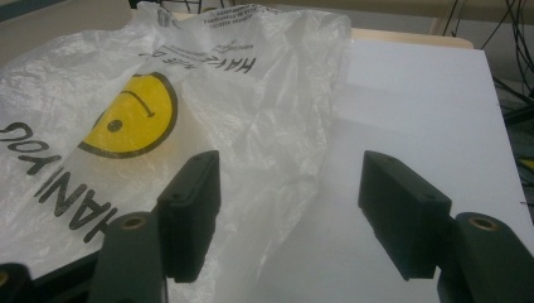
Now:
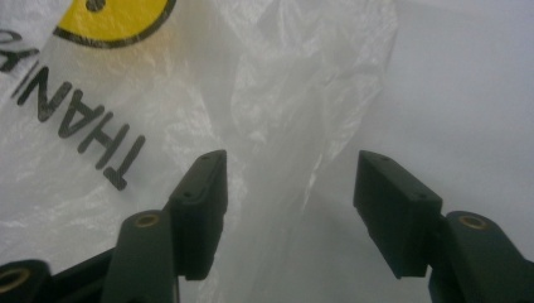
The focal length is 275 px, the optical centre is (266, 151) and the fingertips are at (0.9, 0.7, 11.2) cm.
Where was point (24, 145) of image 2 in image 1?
[37, 236]
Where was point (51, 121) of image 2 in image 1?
[64, 216]
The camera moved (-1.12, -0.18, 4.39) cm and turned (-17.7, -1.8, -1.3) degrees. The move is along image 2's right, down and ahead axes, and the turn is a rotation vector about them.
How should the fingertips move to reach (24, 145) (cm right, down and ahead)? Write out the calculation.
Same point in image 1: (37, 236)
Lens distortion: small
Without the rotation = (37, 236) rotated by (17.7, 1.8, 1.3) degrees = (59, 143)
Shift in x = 59 - 24 = 35 px
Pixels from centre = 59 - 266 = -207 px
Depth = (focal length * move right - pixels from centre * move ahead) / shift = (275 * (-1.12) - (-207) * 4.39) / 35 = (-308 - (-908.73)) / 35 = 600.73 / 35 = 17.2 cm
Right of the camera ~ -15.3 cm
Down from the camera ~ -0.4 cm
Offset = (right, down, depth) - fingertips = (-15.3, -0.4, 17.2) - (0.9, 0.7, 11.2) = (-16.2, -1.1, 6.0) cm
Would the fingertips close on that exact spot? no
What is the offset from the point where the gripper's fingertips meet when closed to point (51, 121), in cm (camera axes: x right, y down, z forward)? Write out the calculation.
Same point in image 1: (64, 216)
Lens distortion: small
Without the rotation = (64, 216) rotated by (17.7, 1.8, 1.3) degrees = (81, 125)
Shift in x = 81 - 51 = 30 px
Pixels from centre = 81 - 266 = -185 px
Depth = (focal length * move right - pixels from centre * move ahead) / shift = (275 * (-1.12) - (-185) * 4.39) / 30 = (-308 - (-812.15)) / 30 = 504.15 / 30 = 16.8 cm
Right of the camera ~ -13.3 cm
Down from the camera ~ -1.8 cm
Offset = (right, down, depth) - fingertips = (-13.3, -1.8, 16.8) - (0.9, 0.7, 11.2) = (-14.2, -2.5, 5.6) cm
Would the fingertips close on that exact spot? no
